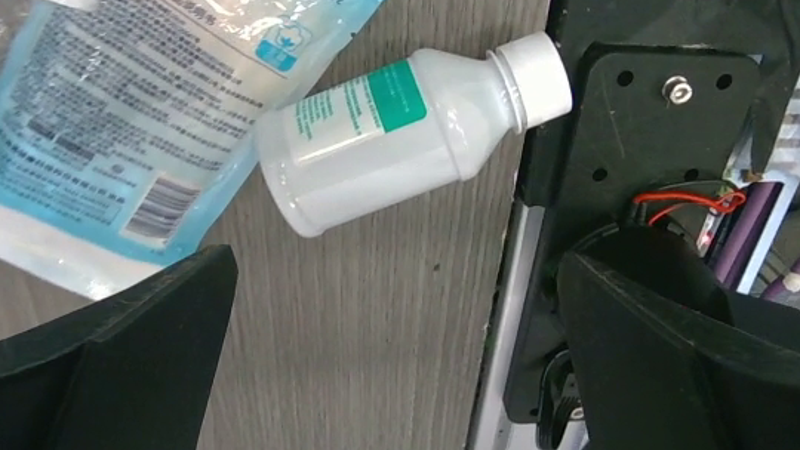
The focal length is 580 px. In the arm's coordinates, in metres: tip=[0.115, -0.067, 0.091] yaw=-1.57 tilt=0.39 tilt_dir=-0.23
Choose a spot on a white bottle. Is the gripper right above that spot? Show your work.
White bottle: pixel (411, 128)
Spot straight below the gripper: (384, 185)
Error right in the image ≈ 0.008 m
Error up in the image ≈ 0.019 m
Image right, in the arm's axes = (cos(yaw), sin(yaw)) = (cos(-1.57), sin(-1.57)) = (0.001, -1.000)
Image up, in the arm's axes = (-sin(yaw), cos(yaw)) = (1.000, 0.001)
Move = error right × image right + error up × image up = 0.008 × (0.001, -1.000) + 0.019 × (1.000, 0.001) = (0.019, -0.008) m
Goal = tip + move = (0.115, -0.067) + (0.019, -0.008) = (0.134, -0.075) m
Distance to move = √(0.019² + (-0.008)²) = 0.021 m
Lined up (within 0.02 m)? 0.021 ≥ 0.02, so no
